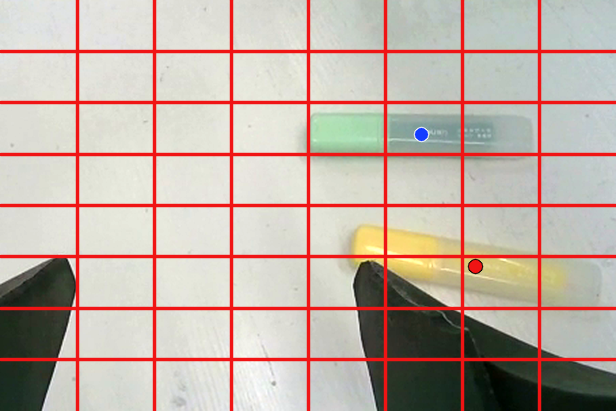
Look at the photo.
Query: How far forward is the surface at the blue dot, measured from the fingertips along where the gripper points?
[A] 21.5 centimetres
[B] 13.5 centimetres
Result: [B]
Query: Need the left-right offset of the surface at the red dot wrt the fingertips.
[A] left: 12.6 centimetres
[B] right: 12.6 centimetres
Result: [B]
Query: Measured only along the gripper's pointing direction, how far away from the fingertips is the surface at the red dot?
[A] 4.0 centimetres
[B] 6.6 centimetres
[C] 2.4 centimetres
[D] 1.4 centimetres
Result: [B]
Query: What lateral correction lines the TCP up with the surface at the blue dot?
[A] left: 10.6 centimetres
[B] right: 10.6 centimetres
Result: [B]
